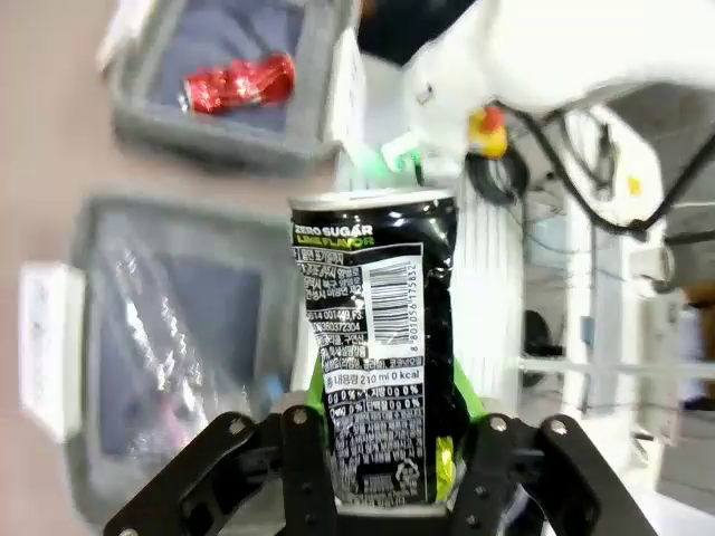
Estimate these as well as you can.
The point at (393, 91) and the point at (206, 105): which of them is farther from the lens?
point at (393, 91)

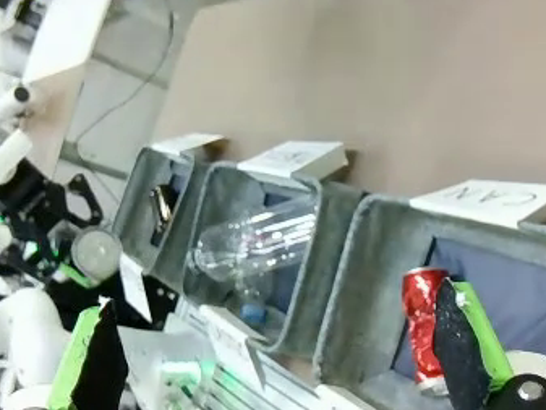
The point at (506, 154) and the point at (388, 156): which of them is farther from the lens?
point at (388, 156)

